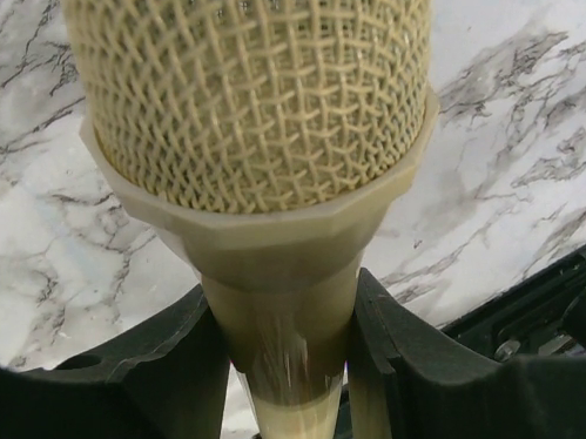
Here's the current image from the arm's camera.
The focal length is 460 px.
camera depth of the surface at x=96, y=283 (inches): 9
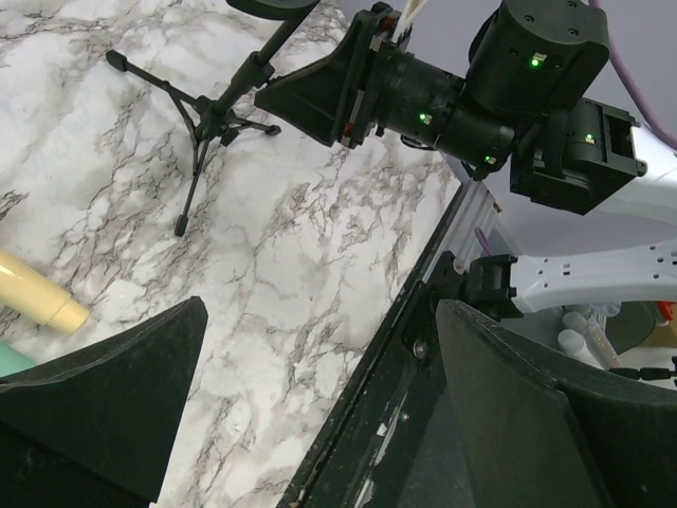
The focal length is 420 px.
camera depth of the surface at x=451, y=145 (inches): 13
